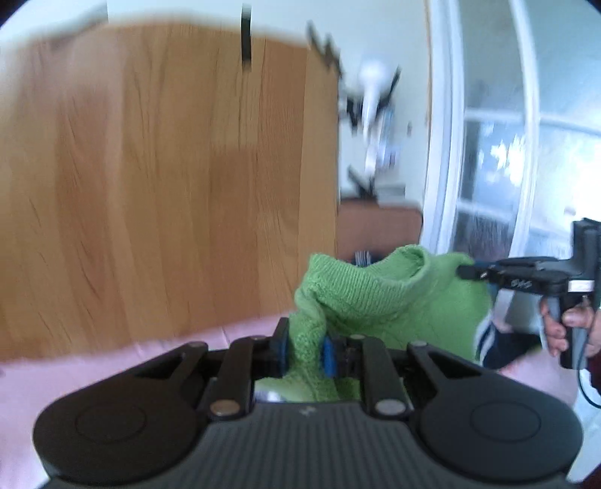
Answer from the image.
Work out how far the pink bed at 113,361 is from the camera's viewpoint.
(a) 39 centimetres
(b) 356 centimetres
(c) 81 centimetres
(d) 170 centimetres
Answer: a
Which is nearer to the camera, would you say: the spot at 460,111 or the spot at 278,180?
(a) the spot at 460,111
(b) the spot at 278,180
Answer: b
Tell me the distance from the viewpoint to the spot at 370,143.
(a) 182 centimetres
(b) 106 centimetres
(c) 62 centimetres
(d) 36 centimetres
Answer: c
